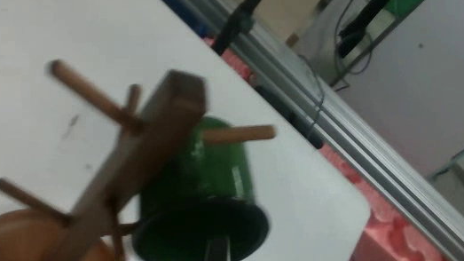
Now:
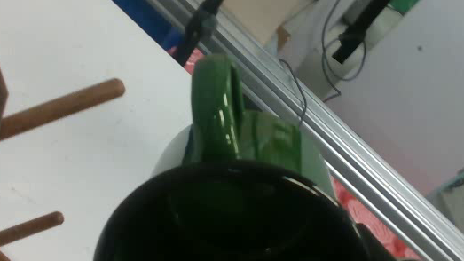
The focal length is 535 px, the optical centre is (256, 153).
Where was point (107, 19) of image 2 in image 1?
[160, 19]
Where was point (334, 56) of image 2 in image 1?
[338, 52]
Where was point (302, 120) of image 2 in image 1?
[320, 110]
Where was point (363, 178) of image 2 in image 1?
[373, 162]
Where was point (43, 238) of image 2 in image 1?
[131, 204]
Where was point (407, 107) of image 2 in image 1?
[408, 99]
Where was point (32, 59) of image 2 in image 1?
[105, 54]
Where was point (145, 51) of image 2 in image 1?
[193, 47]
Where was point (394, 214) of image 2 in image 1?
[400, 193]
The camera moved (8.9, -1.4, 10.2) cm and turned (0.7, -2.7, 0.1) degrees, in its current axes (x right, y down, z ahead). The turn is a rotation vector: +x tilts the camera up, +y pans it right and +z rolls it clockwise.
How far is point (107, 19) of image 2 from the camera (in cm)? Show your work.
Same point in image 1: (160, 19)
Lens distortion: small
Without the rotation = (160, 19) rotated by (-0.7, 2.7, -0.1) degrees = (186, 27)
Shift in x = 186 - 107 = 79 px
Pixels from centre = 186 - 256 = -70 px
Depth = (focal length * move right - pixels from centre * move ahead) / shift = (535 * 8.9 - (-70) * 10.2) / 79 = (4761.5 - (-714)) / 79 = 5475.5 / 79 = 69.3 cm
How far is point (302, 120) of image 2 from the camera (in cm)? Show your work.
Same point in image 1: (320, 110)
Lens distortion: small
Without the rotation = (320, 110) rotated by (-0.7, 2.7, -0.1) degrees = (346, 116)
Shift in x = 346 - 302 = 44 px
Pixels from centre = 346 - 256 = 90 px
Depth = (focal length * move right - pixels from centre * move ahead) / shift = (535 * 8.9 - 90 * 10.2) / 44 = (4761.5 - 918) / 44 = 3843.5 / 44 = 87.4 cm
